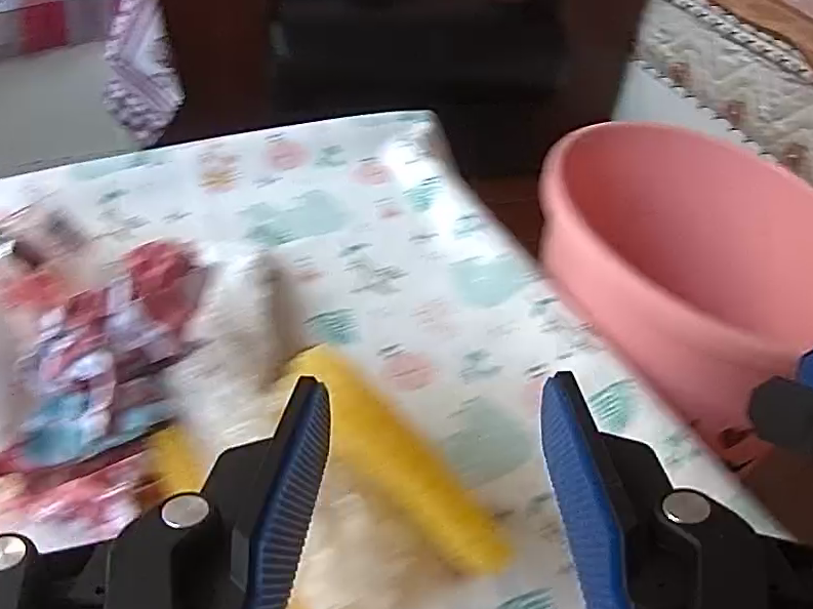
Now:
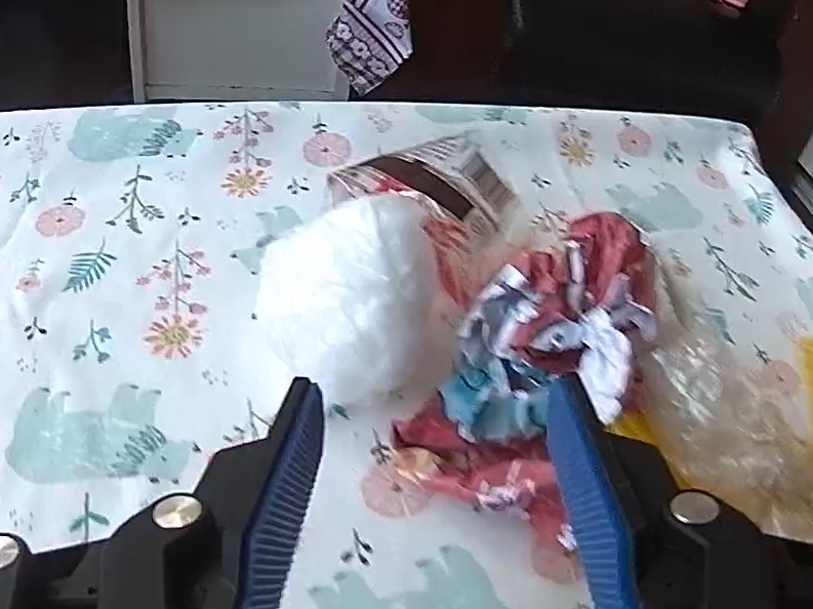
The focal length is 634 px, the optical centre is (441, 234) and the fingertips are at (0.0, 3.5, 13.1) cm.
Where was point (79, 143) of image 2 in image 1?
out of view
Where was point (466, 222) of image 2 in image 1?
[44, 273]
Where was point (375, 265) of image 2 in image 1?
out of view
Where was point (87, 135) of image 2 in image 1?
out of view
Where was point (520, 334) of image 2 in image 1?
[54, 368]
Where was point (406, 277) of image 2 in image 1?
out of view
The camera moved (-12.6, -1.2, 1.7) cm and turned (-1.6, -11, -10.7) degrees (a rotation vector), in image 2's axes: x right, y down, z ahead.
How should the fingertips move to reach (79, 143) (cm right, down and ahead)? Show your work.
Same point in image 1: out of view, so can't triangulate
Estimated depth ~ 27.2 cm
Right of the camera ~ -17.8 cm
Down from the camera ~ -4.5 cm
From the fingertips = (right, down, depth) - fingertips = (-17.8, -4.5, 27.2) - (0.0, 3.5, 13.1) = (-17.8, -8.0, 14.1) cm
Would closing now pinch that exact spot? no
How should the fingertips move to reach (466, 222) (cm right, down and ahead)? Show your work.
Same point in image 1: (44, 273)
Lens distortion: too large to triangulate
Estimated depth ~ 22.6 cm
Right of the camera = (x - centre x) * depth / focal length = (466 - 441) * 22.6 / 634 = 0.9 cm
Down from the camera = (y - centre y) * depth / focal length = (222 - 234) * 22.6 / 634 = -0.4 cm
From the fingertips = (right, down, depth) - fingertips = (0.9, -0.4, 22.6) - (0.0, 3.5, 13.1) = (0.9, -3.9, 9.5) cm
Would closing now pinch that exact spot? no
